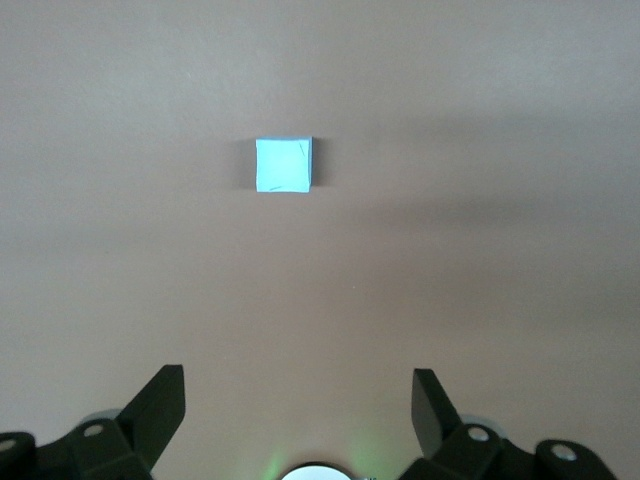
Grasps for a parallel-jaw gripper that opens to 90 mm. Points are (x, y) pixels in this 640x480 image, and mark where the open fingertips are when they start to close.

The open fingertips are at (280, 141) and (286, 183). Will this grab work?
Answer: No

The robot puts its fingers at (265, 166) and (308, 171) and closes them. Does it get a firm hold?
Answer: No

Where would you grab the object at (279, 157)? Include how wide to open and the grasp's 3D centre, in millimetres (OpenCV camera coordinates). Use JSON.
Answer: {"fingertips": [[252, 163], [320, 163]], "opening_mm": 82, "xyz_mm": [-44, -97, 466]}

